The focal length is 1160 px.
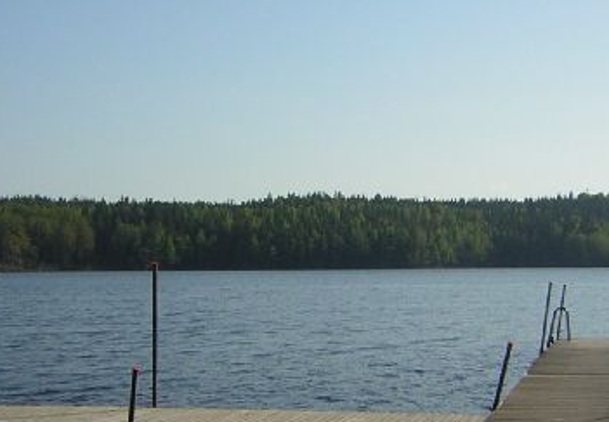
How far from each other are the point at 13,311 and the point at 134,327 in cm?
1829

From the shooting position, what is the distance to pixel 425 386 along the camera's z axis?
105 feet

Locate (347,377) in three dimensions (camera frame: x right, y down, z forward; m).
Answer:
(1.29, 4.92, 34.30)

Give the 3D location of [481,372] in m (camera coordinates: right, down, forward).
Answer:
(5.51, 5.03, 35.91)

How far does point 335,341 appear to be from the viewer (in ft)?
159

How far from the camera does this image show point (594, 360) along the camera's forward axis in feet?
92.4

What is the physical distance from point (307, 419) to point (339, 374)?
14695 millimetres

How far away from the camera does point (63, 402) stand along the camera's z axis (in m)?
29.5

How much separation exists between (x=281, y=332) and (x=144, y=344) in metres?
8.22

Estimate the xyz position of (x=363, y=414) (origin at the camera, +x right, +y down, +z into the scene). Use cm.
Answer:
(108, 371, 2121)

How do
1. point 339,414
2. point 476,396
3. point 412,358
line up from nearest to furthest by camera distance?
point 339,414 → point 476,396 → point 412,358

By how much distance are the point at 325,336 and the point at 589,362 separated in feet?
81.0

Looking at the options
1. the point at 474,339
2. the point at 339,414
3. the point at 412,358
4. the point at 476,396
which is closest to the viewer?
the point at 339,414

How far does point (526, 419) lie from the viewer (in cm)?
1810

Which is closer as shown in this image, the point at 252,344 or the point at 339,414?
the point at 339,414

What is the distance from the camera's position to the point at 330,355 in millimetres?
42028

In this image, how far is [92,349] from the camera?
150 feet

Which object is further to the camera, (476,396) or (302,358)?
(302,358)

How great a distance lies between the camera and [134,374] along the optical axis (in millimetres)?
20449

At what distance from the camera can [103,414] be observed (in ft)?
72.4

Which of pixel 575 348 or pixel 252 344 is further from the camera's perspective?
pixel 252 344

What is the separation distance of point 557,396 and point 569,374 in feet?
13.9

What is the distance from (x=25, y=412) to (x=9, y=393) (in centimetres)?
951
